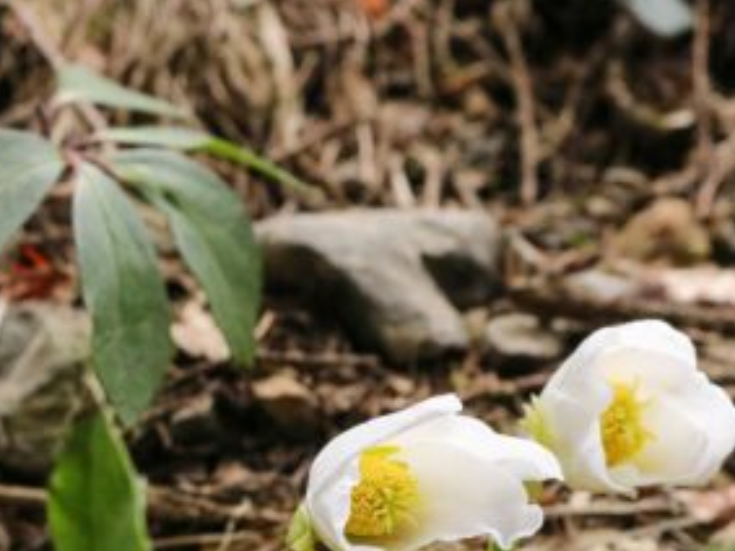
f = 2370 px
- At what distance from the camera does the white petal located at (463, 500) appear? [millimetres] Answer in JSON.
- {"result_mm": 497}
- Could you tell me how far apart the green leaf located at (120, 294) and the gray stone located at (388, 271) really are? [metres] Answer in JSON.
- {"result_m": 0.175}
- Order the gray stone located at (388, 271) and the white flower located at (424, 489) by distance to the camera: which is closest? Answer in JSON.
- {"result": "white flower"}
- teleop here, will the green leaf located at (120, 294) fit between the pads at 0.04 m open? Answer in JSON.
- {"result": true}
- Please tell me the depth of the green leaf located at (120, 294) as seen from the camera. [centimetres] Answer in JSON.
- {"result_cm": 64.4}
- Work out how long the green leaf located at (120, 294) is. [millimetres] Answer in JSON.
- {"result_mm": 68}
